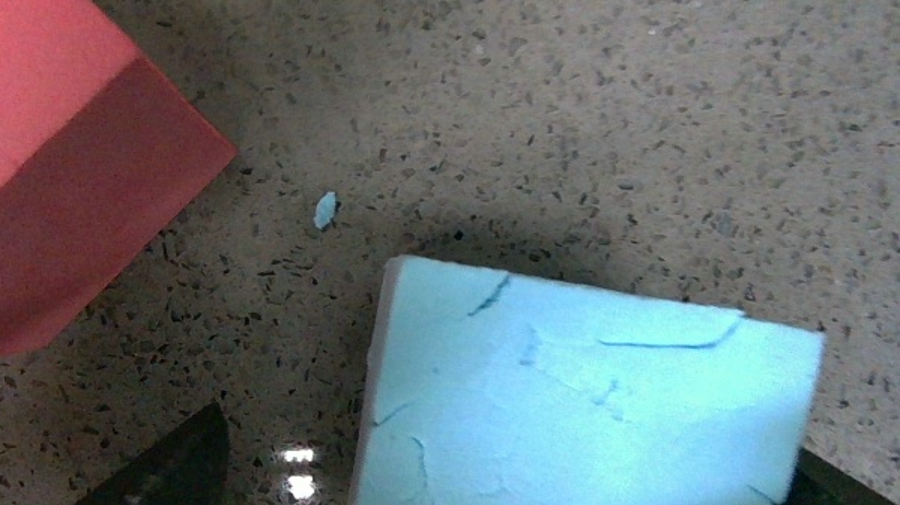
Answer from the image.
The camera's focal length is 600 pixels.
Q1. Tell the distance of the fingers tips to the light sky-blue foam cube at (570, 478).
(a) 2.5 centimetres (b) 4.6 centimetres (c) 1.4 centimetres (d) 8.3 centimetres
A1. (a)

